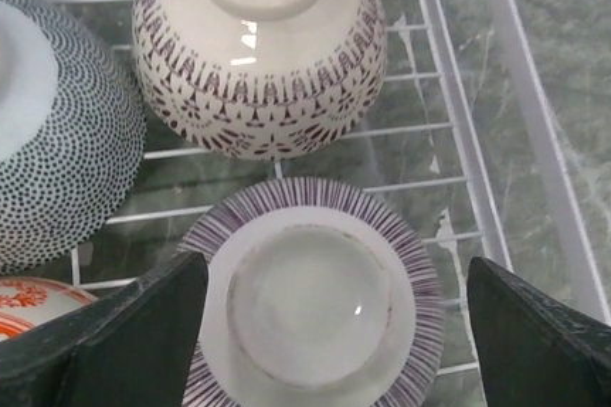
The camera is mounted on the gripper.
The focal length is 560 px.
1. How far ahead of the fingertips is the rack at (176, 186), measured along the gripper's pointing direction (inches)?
3.9 in
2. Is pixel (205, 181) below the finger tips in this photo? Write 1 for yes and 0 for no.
0
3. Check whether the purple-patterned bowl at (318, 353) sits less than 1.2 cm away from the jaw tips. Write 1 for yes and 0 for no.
0
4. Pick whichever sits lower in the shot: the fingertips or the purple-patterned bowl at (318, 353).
the purple-patterned bowl at (318, 353)
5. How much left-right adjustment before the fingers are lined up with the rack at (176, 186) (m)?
left by 0.084 m
